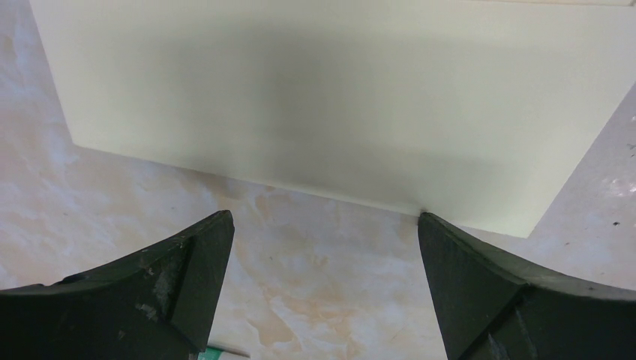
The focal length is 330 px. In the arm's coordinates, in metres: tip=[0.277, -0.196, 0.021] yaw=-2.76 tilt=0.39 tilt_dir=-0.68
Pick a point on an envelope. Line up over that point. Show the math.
Envelope: pixel (315, 98)
Spot straight below the gripper: (327, 211)
Error right in the picture ~ -0.004 m
Error up in the picture ~ 0.055 m
Picture right, in the arm's axes = (cos(yaw), sin(yaw)) = (cos(-2.76), sin(-2.76)) = (-0.928, -0.372)
Picture up, in the arm's axes = (-sin(yaw), cos(yaw)) = (0.372, -0.928)
Move = error right * picture right + error up * picture up = -0.004 * (-0.928, -0.372) + 0.055 * (0.372, -0.928) = (0.024, -0.050) m
Target = tip + move = (0.277, -0.196) + (0.024, -0.050) = (0.301, -0.246) m
Length of the move = sqrt(0.024**2 + (-0.050)**2) = 0.055 m
Lined up to begin with (within 0.02 m)? 0.055 >= 0.02, so no
